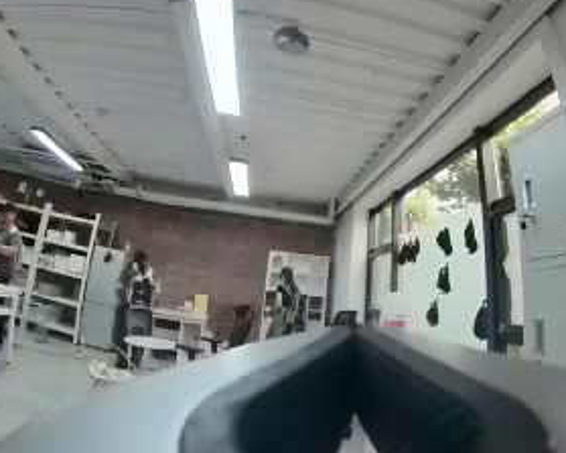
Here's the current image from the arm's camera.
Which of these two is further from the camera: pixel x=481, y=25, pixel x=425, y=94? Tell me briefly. That would be pixel x=425, y=94.
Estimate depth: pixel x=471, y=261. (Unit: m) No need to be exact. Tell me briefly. Depth: 2.1 metres.
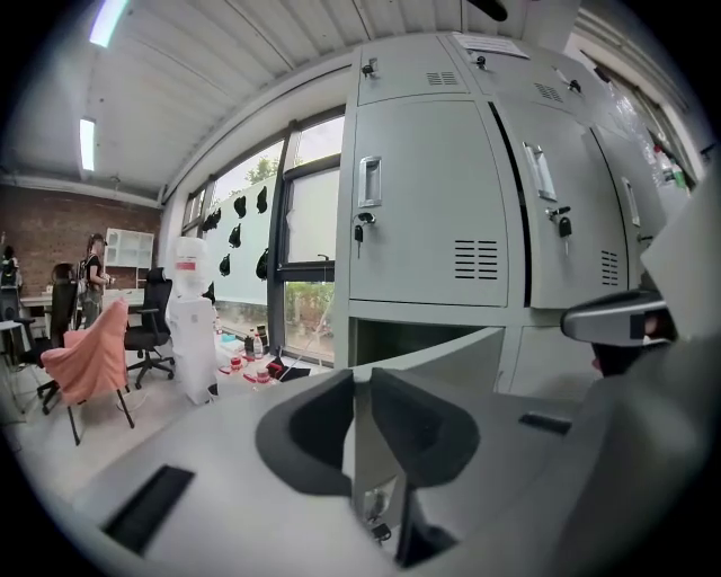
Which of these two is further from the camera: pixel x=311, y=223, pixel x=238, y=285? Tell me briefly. That would be pixel x=238, y=285.
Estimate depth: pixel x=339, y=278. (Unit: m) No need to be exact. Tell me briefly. Depth: 0.3 metres.
